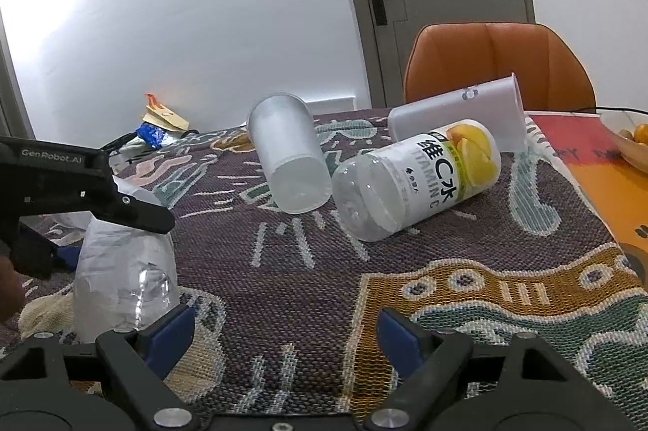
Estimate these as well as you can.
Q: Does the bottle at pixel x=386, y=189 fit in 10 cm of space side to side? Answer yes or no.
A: Yes
